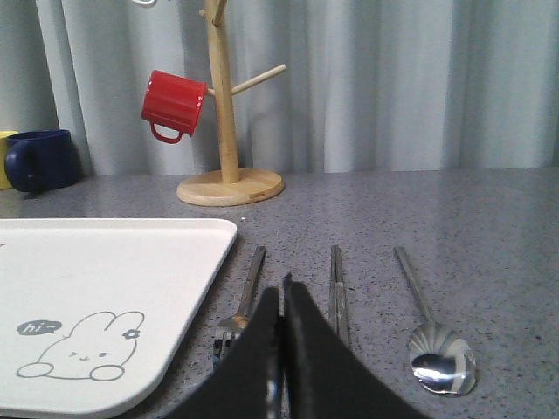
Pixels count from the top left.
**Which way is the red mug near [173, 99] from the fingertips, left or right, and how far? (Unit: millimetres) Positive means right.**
-130

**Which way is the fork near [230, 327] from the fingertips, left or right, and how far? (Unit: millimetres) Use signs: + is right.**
-33

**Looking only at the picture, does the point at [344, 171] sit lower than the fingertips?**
no

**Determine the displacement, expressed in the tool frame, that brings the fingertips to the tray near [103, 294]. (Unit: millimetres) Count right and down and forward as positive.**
[-144, 123, 201]

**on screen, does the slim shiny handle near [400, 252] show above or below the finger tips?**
above

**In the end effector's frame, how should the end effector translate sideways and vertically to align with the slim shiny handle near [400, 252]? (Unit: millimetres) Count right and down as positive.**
[108, 113]

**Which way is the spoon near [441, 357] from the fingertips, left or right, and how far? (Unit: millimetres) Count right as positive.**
91

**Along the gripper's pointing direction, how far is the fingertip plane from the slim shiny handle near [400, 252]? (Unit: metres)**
0.255

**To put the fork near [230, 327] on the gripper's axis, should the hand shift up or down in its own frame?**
down

